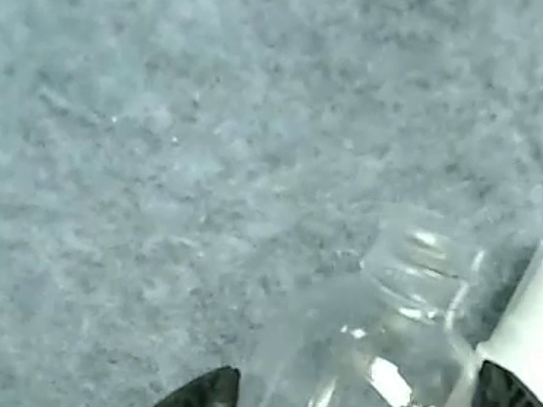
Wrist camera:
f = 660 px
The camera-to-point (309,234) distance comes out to 13.2 cm.
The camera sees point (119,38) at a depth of 12.6 cm.
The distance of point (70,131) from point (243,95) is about 3.3 cm.
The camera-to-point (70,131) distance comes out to 13.1 cm.
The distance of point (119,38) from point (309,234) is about 5.1 cm.
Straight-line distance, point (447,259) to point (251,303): 4.1 cm.
